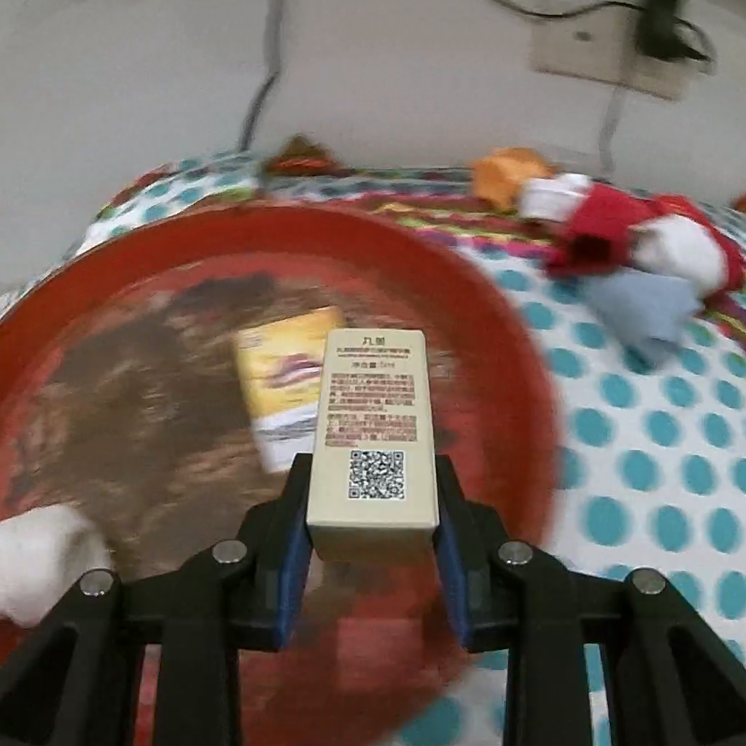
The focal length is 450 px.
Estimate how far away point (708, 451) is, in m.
0.187
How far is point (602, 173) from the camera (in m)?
0.415
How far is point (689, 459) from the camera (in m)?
0.185
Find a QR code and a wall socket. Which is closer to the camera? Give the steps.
QR code: at (376, 473), depth ~ 10.0 cm
Wall socket: at (587, 45), depth ~ 31.7 cm
Compare the depths: 10.0 < 31.7
Answer: QR code
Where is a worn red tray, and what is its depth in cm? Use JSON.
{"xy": [100, 397], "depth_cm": 22.2}
